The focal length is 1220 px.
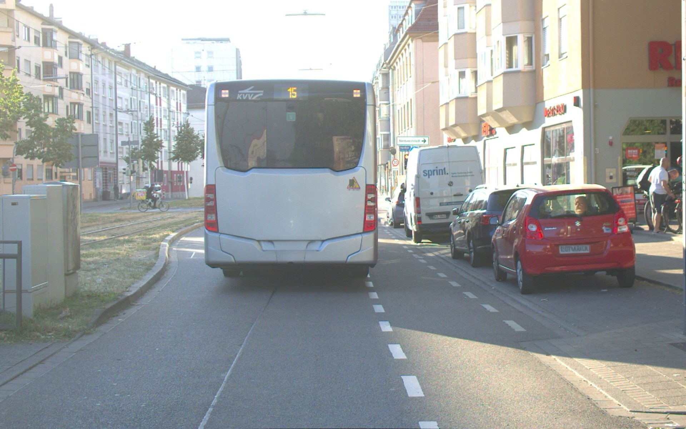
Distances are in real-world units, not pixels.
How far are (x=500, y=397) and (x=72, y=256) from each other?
7.23 m

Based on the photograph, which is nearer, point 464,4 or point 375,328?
point 375,328

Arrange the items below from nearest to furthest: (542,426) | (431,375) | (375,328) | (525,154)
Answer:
(542,426) → (431,375) → (375,328) → (525,154)

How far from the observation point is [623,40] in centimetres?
3421

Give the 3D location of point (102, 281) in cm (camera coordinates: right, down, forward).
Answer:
(-340, 102, 1746)

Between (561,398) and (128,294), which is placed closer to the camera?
(561,398)

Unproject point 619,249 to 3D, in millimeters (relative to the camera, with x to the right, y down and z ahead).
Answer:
(3764, 526, 16532)

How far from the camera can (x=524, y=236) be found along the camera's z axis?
17.2 m

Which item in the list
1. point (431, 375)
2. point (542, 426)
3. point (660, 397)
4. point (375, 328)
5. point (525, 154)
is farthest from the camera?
point (525, 154)

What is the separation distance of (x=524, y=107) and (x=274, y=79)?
81.6 ft

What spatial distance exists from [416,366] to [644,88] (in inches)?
1005

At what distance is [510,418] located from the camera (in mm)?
8143

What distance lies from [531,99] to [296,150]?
2476cm

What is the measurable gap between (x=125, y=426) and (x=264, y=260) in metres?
9.45

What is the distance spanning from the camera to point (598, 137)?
3425 cm

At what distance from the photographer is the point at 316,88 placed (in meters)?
17.4

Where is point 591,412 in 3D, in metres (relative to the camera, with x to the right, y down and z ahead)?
(1.71, 1.36, 8.32)

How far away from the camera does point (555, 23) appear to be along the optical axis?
39238 millimetres

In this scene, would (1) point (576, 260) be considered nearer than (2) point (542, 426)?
No

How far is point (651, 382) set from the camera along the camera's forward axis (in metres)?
9.43

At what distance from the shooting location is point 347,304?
1592 centimetres

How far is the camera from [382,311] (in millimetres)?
15081

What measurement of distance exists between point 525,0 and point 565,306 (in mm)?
27066
